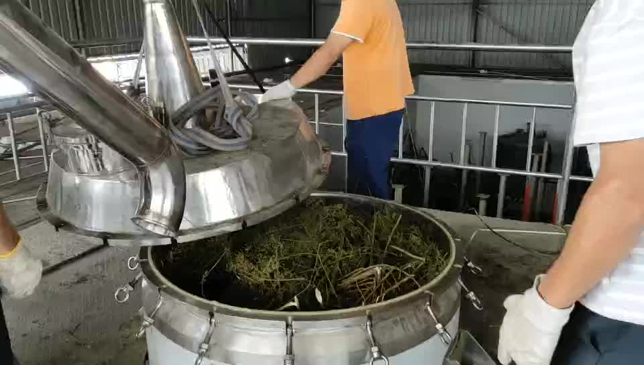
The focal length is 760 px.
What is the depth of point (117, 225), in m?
2.32
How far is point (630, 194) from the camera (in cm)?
215.1
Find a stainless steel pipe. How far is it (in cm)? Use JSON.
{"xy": [410, 45], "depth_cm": 498.1}
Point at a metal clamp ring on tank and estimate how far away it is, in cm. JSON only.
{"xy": [439, 326], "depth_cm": 277.1}
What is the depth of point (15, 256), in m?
2.73
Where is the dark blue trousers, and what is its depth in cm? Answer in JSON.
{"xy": [371, 153], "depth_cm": 462.7}
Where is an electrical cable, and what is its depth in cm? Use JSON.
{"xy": [512, 242], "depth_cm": 458.5}
